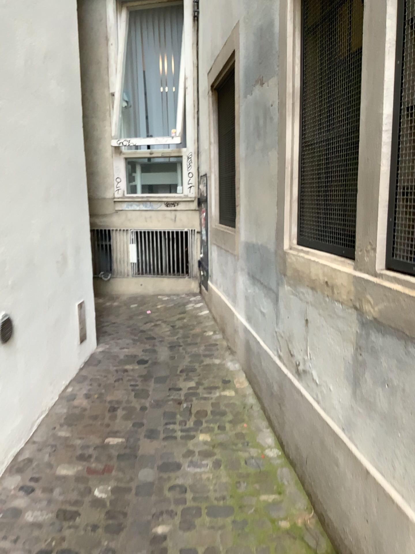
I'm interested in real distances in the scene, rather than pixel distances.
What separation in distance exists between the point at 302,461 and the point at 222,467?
1.35 ft

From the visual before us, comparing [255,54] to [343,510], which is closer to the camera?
[343,510]

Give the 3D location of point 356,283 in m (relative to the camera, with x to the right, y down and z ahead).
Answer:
(0.50, 0.04, 1.56)

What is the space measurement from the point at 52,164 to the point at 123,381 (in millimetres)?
1526

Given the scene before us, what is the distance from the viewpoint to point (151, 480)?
222 centimetres

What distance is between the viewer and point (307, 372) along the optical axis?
214cm

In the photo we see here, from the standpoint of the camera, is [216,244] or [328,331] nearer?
[328,331]

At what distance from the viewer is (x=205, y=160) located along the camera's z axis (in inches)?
182

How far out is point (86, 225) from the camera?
12.5 feet

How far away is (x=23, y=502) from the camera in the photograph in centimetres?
207

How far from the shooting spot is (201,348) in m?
3.85

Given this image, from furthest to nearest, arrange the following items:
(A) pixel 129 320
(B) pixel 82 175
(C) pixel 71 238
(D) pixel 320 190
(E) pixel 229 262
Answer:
(A) pixel 129 320
(E) pixel 229 262
(B) pixel 82 175
(C) pixel 71 238
(D) pixel 320 190

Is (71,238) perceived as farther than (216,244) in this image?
No

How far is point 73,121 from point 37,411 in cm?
206

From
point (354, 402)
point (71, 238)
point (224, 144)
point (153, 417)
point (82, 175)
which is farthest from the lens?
point (224, 144)

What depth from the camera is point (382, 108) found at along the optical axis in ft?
4.61

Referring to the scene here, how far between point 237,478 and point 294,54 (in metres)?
2.00

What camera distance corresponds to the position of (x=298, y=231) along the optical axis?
2.37 metres

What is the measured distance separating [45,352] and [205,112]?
282cm

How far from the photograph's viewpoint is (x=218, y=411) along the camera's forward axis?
283 cm

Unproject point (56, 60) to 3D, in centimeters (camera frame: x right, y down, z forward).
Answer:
(-98, -137, 303)

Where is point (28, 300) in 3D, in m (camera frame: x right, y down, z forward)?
(-0.99, 0.17, 2.58)

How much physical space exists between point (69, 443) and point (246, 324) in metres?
1.35
